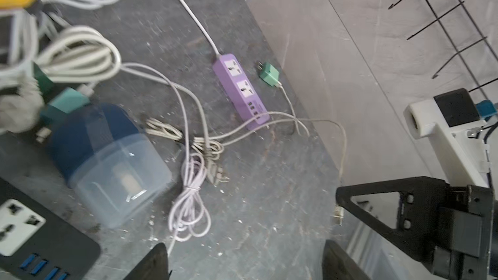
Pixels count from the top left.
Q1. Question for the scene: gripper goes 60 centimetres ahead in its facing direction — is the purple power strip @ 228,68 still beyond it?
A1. No

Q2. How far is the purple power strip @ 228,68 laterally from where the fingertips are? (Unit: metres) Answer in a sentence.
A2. The left-right offset of the purple power strip @ 228,68 with respect to the end effector is 0.04 metres left.

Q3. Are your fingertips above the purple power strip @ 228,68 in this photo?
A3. No.

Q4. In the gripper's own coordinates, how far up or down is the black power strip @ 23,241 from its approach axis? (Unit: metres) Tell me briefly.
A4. The gripper should go 0.08 metres down.

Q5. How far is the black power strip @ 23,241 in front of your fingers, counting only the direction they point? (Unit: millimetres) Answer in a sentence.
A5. Measured along the approach axis, the fingertips are short of the black power strip @ 23,241 by 72 millimetres.

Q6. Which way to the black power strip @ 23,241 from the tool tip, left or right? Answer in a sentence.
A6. For alignment with the black power strip @ 23,241, the direction of travel is left.

